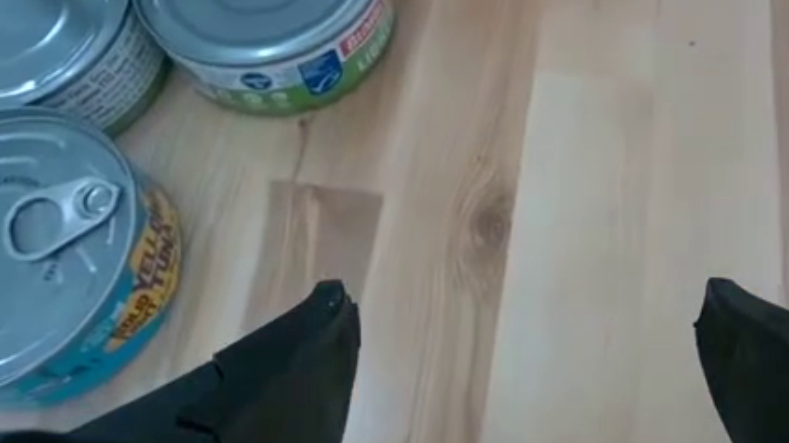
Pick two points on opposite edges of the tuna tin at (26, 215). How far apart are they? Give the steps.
Real span ≈ 8.6 cm
Endpoints: (26, 108), (26, 404)
Span in pixels = 404 - 108 = 296 px
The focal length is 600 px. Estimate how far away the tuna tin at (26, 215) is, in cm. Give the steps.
Distance = focal length · real span / span in pixels = 600 · 8.6 / 296 = 17.4 cm
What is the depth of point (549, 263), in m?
0.190
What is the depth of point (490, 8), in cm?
23.3
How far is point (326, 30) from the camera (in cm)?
19.3
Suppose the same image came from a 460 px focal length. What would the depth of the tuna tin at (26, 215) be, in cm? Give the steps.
Distance = focal length · real span / span in pixels = 460 · 8.6 / 296 = 13.4 cm
